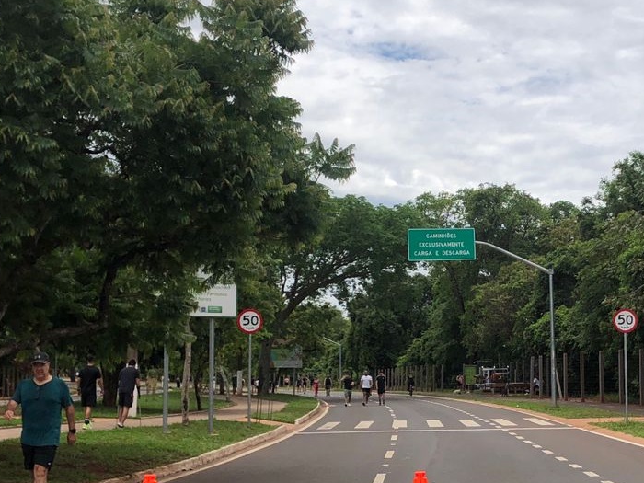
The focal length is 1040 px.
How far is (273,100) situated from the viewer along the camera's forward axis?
13.6 meters

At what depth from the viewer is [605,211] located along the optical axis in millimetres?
50851

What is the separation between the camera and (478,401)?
180ft

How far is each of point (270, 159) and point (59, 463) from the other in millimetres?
6084

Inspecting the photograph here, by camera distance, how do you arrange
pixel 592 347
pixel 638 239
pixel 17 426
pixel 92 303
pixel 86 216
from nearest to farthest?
pixel 86 216, pixel 92 303, pixel 17 426, pixel 638 239, pixel 592 347

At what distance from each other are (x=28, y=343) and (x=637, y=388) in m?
35.1

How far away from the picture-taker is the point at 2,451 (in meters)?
17.6

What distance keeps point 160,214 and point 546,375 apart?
52.5 m

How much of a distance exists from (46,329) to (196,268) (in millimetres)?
2571

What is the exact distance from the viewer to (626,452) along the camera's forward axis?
1851 cm

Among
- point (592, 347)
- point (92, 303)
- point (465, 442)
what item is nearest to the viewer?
point (92, 303)

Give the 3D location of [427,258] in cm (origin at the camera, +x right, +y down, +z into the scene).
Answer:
(428, 67, 4200)

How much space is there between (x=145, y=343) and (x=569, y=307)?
3890cm

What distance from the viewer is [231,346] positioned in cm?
3698

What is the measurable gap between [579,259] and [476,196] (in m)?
32.0

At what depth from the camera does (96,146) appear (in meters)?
13.5

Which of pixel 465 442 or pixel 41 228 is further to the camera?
pixel 465 442

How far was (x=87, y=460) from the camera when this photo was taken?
16.7m

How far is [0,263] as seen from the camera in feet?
52.1

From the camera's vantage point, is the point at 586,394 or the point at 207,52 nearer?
the point at 207,52

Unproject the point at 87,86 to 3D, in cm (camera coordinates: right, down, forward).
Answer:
(-253, -168, 1160)

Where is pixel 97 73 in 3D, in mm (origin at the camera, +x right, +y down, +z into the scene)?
(-2501, -1885, 11918)

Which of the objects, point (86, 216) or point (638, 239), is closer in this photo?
point (86, 216)
